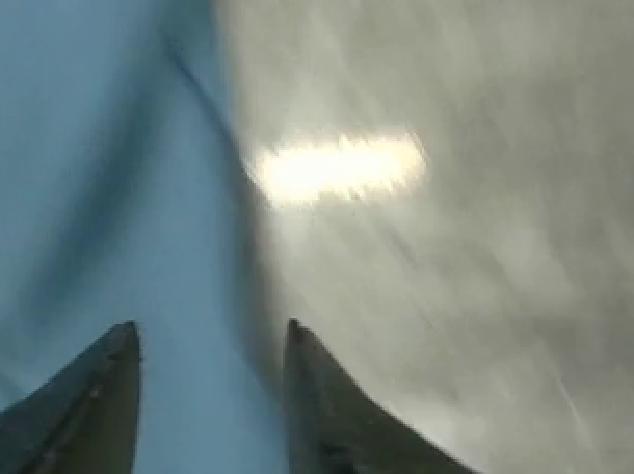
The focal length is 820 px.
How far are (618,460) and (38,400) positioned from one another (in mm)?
174

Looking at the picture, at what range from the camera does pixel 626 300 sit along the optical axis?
0.738 feet

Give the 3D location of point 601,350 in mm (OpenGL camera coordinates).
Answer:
(76, -31, -227)

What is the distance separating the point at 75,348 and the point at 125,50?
0.339 feet

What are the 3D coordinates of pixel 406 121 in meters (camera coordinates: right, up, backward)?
(0.026, 0.034, -0.245)

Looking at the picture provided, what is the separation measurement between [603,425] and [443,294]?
0.055m

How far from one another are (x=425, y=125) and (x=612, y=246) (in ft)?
0.200

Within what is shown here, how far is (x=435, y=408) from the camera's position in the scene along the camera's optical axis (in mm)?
243

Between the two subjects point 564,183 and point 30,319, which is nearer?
point 564,183

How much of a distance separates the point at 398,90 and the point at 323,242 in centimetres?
5.1

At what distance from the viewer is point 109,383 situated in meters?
0.112

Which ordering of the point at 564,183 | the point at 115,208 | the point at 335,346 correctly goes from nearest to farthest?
the point at 564,183, the point at 335,346, the point at 115,208

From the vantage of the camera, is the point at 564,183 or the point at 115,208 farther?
the point at 115,208

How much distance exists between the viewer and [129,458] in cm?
13.2

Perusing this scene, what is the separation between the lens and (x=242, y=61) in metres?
0.262

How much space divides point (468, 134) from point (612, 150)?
3.8cm

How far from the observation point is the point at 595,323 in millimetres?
228

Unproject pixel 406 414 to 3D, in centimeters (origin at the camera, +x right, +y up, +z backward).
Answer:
(2.6, -5.3, -24.5)

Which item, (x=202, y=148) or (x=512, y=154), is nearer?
(x=512, y=154)

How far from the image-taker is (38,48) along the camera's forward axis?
11.36 inches

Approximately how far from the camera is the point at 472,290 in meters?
0.238

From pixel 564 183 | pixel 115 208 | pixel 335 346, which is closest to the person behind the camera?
pixel 564 183

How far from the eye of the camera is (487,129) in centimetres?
23.7
